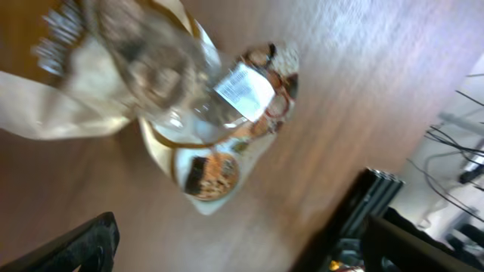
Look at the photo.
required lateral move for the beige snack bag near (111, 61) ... left
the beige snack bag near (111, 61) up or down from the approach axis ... up
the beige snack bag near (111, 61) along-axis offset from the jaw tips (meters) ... 0.09
